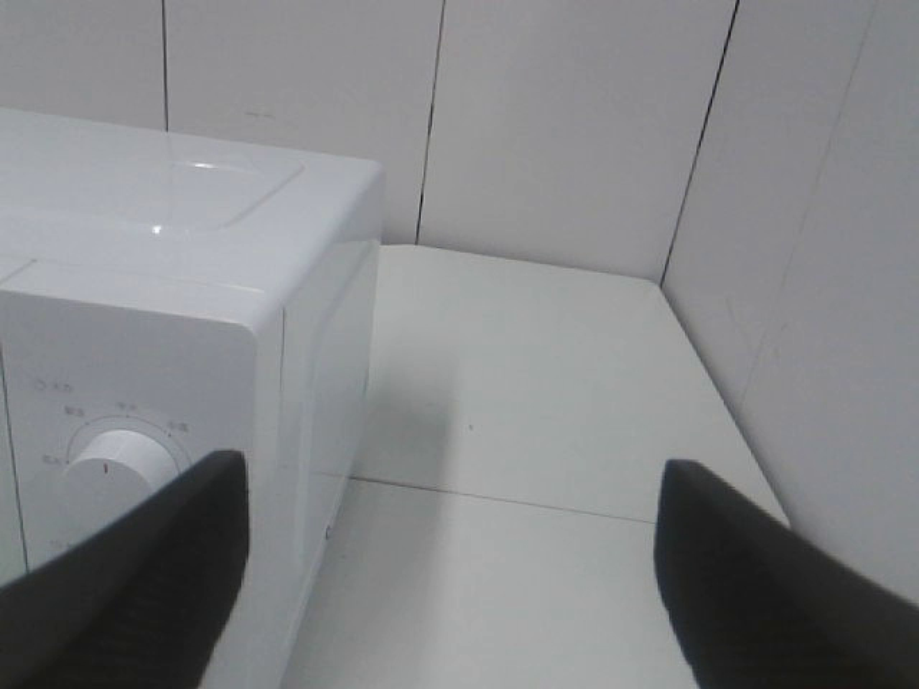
- By how much should the gripper move forward to bring its tips level with the white microwave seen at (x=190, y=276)? Measure in centimetres.
= 15.0
- The white microwave — left of the gripper or not?
= yes
- How close are the fingertips to the round button, distance-wise? Measure in centimetres.
= 16.5
